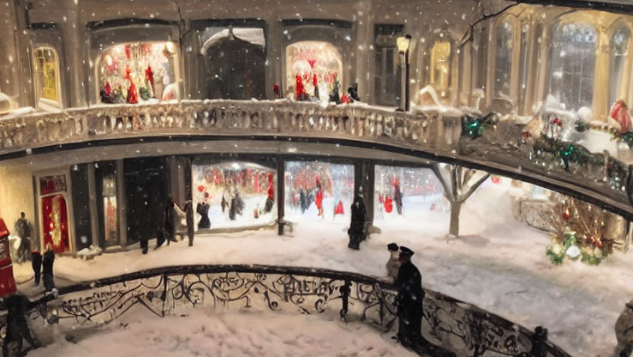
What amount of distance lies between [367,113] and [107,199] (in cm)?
942

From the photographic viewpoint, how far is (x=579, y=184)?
17909 millimetres

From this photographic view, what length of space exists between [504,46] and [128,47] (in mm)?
12596

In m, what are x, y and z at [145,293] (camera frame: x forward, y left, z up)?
(17.61, 4.00, -2.67)

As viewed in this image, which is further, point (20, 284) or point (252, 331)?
point (20, 284)

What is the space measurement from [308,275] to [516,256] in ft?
33.4

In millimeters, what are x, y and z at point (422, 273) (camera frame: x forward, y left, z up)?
(23098, -3290, -2928)

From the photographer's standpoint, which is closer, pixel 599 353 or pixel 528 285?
pixel 599 353

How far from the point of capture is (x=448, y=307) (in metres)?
18.8

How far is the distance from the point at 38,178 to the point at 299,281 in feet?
36.9

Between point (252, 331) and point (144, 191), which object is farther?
point (144, 191)

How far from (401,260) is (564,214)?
1105 cm

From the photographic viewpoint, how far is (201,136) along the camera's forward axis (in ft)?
77.4

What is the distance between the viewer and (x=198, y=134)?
77.3 feet

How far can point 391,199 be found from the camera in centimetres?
2741

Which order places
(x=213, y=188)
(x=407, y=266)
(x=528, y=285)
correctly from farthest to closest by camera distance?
(x=213, y=188) → (x=528, y=285) → (x=407, y=266)

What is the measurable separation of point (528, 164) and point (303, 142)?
23.7 feet

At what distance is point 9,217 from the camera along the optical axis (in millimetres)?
24350

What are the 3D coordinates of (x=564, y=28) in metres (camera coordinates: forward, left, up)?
(24.05, -8.09, 4.87)

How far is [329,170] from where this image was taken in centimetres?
2701

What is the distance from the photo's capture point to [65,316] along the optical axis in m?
18.5

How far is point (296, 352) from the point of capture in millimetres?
14979

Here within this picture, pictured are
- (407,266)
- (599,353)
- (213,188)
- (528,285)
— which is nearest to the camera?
(407,266)
